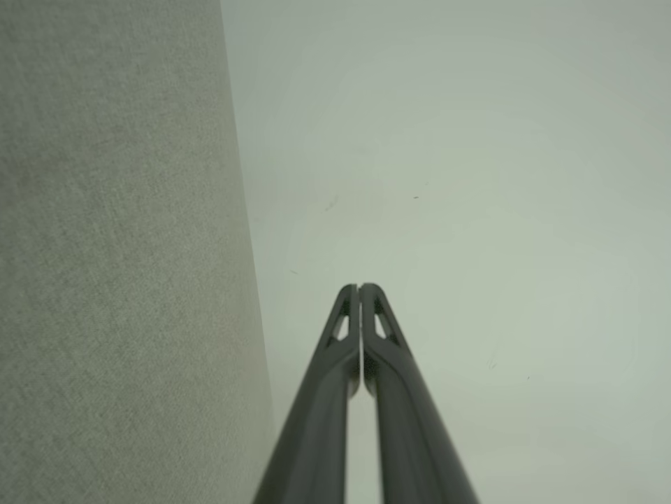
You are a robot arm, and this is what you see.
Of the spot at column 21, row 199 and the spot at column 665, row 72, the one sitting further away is the spot at column 665, row 72.
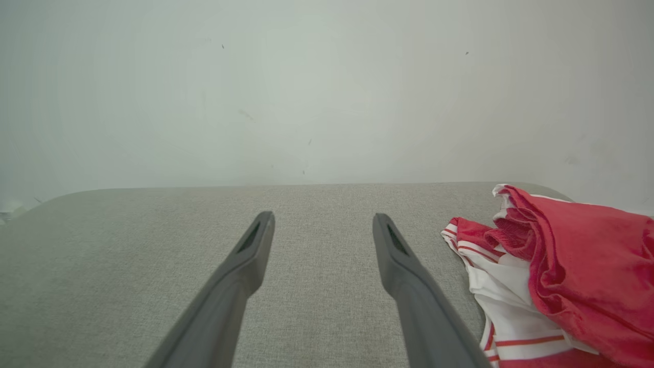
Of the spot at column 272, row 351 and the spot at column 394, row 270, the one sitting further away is the spot at column 272, row 351.
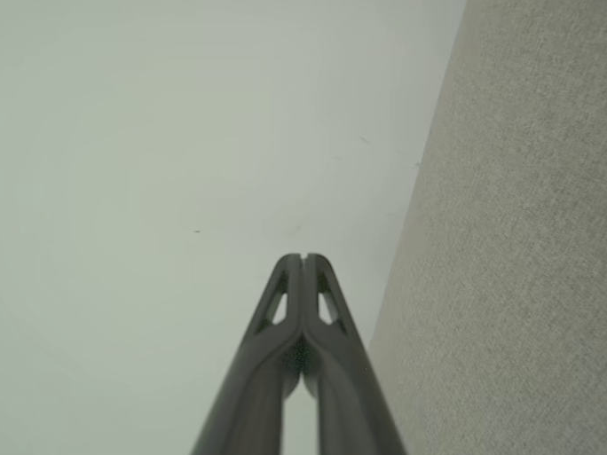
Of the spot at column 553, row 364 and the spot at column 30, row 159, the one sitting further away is the spot at column 30, row 159.
